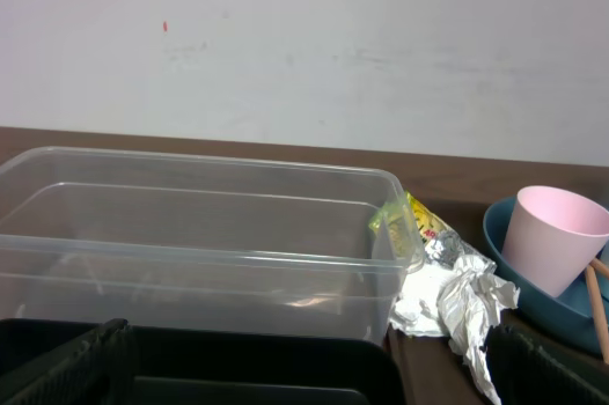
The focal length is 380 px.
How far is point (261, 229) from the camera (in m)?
0.360
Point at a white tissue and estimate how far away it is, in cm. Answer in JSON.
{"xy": [452, 302], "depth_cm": 28.0}
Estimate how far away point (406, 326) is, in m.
0.289
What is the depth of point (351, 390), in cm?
25.5
